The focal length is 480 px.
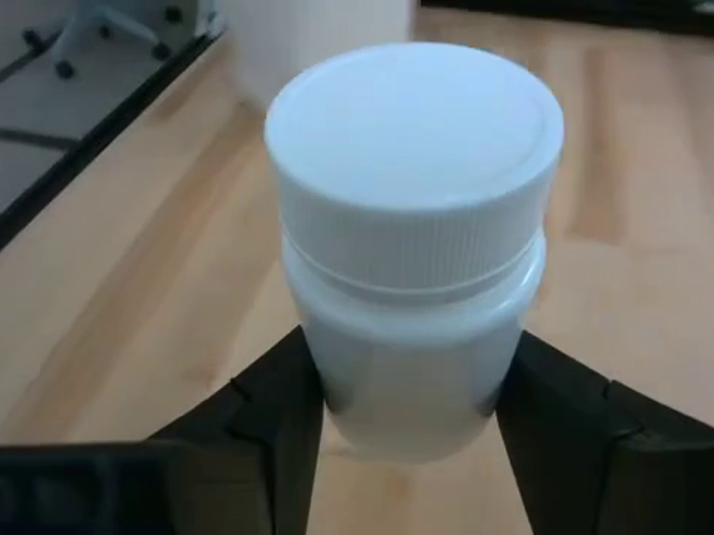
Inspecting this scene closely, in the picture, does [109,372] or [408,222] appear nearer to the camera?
[408,222]

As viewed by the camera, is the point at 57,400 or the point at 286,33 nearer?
the point at 57,400

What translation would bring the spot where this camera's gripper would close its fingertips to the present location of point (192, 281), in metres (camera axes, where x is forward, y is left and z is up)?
(0.130, 0.094, 0.011)

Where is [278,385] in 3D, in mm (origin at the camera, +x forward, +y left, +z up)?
(75, 12, -18)

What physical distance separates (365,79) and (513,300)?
0.034 meters

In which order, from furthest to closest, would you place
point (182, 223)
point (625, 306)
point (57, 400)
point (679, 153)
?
point (679, 153)
point (182, 223)
point (625, 306)
point (57, 400)

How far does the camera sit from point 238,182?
11.35 inches

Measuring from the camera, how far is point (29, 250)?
0.255 meters

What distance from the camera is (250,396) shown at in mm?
71

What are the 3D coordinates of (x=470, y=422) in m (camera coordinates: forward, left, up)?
(0.089, -0.021, -0.029)

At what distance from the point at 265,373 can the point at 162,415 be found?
138 mm

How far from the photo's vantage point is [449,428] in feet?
0.280

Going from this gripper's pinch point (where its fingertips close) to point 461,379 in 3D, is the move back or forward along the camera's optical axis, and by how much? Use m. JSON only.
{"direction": "back", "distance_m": 0.037}

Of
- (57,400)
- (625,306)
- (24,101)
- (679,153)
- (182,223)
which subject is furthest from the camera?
(24,101)

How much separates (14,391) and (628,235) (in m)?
0.301

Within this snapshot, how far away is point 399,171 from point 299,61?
0.258 meters

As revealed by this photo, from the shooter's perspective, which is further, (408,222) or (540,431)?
(540,431)

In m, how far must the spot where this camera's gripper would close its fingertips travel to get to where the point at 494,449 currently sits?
0.099

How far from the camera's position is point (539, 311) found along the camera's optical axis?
225 mm

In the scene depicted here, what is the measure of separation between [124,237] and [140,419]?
108 mm

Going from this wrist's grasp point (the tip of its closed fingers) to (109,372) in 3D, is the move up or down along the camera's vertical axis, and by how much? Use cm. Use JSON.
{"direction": "down", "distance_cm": 2.7}

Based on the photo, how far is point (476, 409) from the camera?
0.085m

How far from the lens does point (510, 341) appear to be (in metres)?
0.073

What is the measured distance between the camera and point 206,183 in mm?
288

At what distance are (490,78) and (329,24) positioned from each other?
0.232m

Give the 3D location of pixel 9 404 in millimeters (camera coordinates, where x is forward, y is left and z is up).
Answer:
(199, 141, -56)

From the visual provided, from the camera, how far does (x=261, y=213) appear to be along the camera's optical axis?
27.1 centimetres
